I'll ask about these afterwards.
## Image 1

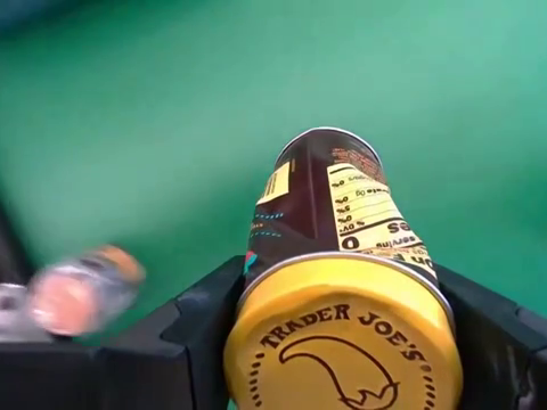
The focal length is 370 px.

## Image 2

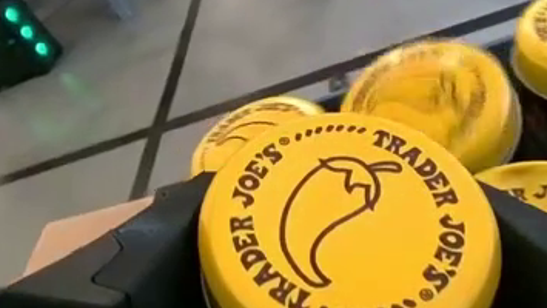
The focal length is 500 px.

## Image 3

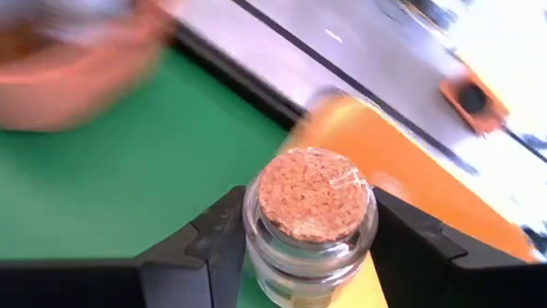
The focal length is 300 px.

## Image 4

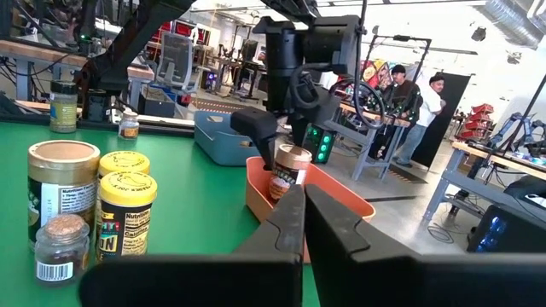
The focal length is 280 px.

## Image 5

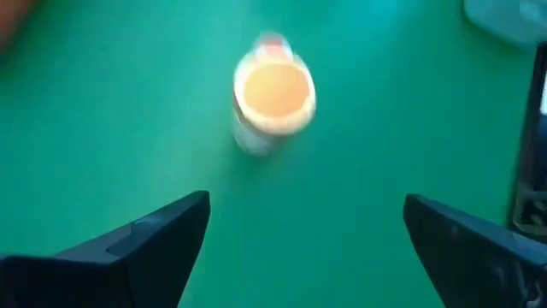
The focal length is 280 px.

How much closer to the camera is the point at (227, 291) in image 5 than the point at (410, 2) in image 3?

206.4 cm

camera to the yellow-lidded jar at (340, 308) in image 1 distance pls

about 7.4 cm

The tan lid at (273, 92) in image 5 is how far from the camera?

about 20.8 cm

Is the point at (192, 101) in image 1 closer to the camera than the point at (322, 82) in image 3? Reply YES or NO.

YES

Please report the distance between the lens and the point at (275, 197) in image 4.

about 48.3 cm

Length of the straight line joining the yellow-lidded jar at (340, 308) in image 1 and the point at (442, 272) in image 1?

about 3.0 cm

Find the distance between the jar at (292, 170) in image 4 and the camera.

about 46.1 cm

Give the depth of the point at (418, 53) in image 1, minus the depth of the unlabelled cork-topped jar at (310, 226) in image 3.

16.2 cm

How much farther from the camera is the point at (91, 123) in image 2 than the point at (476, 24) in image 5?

174.2 cm

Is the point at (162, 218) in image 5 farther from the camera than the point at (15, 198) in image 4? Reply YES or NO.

NO

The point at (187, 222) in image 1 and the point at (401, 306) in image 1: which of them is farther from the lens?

the point at (187, 222) in image 1

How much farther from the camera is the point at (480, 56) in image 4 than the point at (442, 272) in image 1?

423.4 cm

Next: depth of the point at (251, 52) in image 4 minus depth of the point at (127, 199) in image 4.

about 453.0 cm

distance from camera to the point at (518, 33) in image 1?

about 24.0 cm

